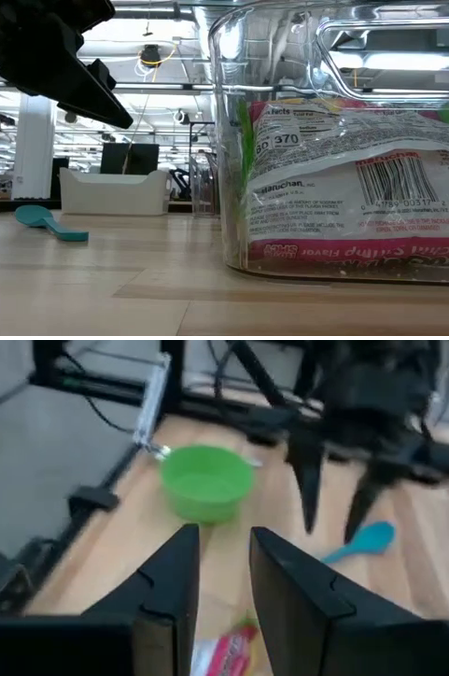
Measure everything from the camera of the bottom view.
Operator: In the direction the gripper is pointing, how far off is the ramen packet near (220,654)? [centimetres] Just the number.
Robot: 8.4
